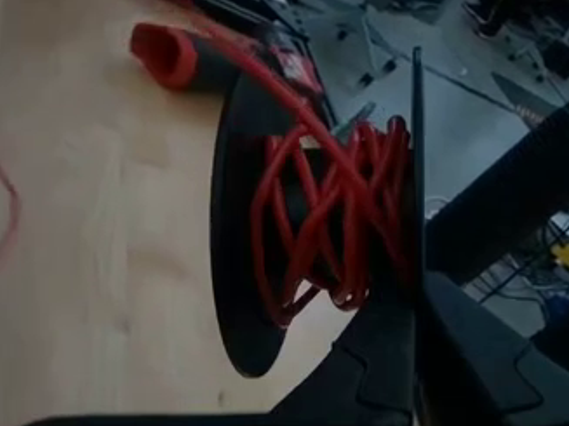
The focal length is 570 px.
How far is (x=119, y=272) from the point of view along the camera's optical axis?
1.203 feet

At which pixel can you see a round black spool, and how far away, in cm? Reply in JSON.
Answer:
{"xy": [322, 216], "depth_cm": 11.5}

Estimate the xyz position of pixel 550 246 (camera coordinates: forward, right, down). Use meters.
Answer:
(2.288, 1.138, 0.143)

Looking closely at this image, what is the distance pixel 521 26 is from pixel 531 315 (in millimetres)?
3139

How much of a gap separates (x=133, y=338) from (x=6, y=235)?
0.092m

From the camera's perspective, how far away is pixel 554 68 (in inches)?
174.89

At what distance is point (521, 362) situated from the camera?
0.065m

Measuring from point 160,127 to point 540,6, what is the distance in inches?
184.87

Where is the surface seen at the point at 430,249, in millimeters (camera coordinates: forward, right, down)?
(1046, 278, 69)

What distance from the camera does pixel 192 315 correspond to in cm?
37.5

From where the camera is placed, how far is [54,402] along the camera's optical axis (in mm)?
299

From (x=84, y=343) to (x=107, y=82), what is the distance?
232 millimetres

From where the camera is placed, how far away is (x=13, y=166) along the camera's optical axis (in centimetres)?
37.4

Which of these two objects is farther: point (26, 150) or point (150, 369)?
point (26, 150)

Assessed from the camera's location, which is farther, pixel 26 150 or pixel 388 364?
pixel 26 150

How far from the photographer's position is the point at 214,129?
511mm

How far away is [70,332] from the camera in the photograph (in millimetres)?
325

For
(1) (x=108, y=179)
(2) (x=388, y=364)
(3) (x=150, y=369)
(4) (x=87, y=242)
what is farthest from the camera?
(1) (x=108, y=179)
